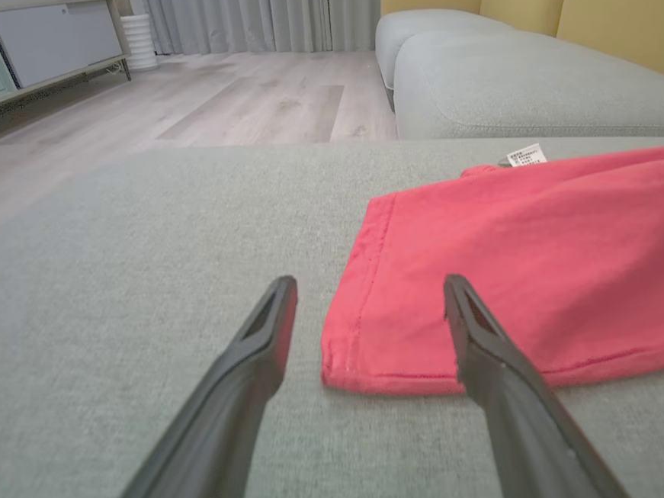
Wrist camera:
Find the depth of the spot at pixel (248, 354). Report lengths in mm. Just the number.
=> 78
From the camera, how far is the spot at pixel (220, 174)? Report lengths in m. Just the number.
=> 0.349
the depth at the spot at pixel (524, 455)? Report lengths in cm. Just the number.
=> 6.1
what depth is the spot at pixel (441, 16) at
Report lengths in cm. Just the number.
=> 180.6
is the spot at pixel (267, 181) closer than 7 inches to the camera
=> No
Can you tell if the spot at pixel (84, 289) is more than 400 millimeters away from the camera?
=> No
